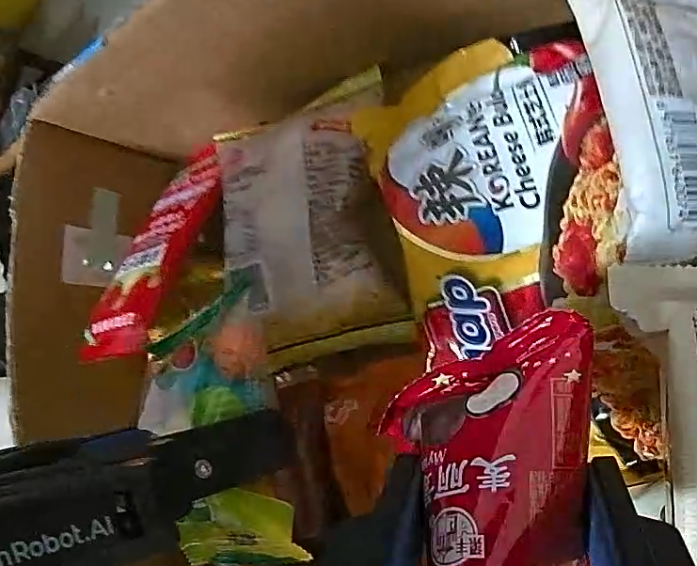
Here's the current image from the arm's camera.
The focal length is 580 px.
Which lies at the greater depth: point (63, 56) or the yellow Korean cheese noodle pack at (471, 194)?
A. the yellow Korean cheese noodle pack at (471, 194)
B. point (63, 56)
B
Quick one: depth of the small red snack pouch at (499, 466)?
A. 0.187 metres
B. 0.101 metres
B
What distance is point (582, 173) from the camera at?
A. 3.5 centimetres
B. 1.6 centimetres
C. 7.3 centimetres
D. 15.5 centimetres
D
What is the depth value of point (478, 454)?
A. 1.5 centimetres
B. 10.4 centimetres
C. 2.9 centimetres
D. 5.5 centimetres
B
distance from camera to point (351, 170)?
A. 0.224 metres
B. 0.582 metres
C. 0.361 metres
A
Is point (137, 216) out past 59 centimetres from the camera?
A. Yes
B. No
B
